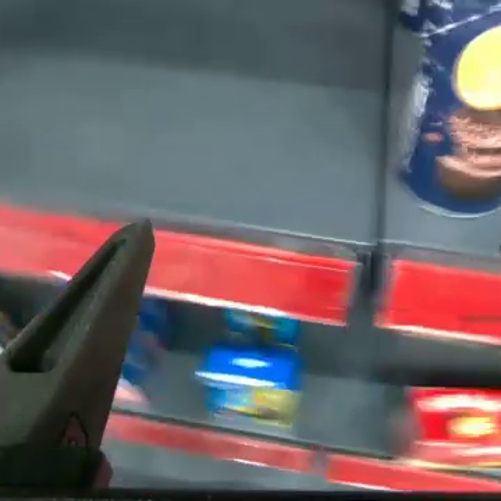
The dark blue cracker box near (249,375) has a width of 11.0 centimetres.
